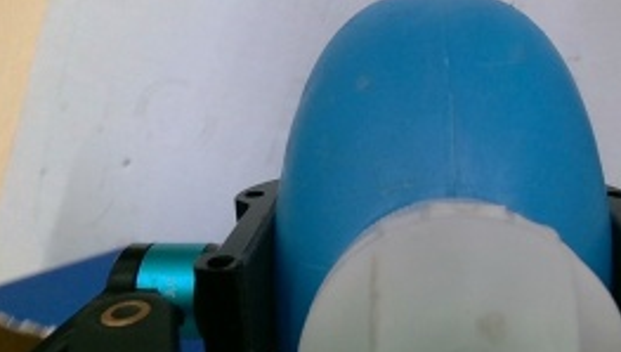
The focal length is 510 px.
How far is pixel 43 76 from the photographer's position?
42.5cm

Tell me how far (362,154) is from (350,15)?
31.1 centimetres

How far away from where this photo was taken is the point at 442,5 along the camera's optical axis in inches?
3.76

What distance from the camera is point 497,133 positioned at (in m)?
0.078

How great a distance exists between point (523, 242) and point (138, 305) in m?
0.054

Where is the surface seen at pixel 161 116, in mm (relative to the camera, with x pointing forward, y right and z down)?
(407, -109, -44)

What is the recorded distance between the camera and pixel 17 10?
1.436 feet

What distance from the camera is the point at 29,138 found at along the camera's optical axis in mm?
432

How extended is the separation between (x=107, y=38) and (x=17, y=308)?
219 millimetres

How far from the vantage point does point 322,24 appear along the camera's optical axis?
37.6cm

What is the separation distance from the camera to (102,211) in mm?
423

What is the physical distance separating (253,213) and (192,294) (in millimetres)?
20

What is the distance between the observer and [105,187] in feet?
1.382

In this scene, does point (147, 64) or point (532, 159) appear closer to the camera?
point (532, 159)

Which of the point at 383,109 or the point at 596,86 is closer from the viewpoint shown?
the point at 383,109

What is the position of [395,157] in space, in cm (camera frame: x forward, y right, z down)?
(7.9, 1.3, -0.3)

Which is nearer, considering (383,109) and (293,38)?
(383,109)
